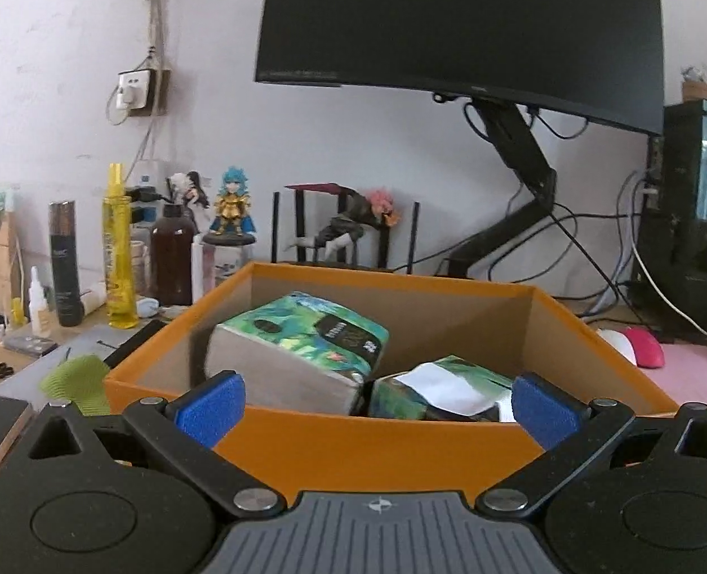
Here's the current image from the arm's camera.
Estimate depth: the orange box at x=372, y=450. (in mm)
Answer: 165 millimetres
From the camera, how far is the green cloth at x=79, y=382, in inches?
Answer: 12.4 inches
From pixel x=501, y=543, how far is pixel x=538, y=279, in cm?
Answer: 80.6 centimetres
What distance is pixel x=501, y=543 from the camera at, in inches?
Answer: 1.9 inches
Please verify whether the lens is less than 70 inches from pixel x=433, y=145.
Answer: yes
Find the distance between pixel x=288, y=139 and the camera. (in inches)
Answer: 29.9 inches
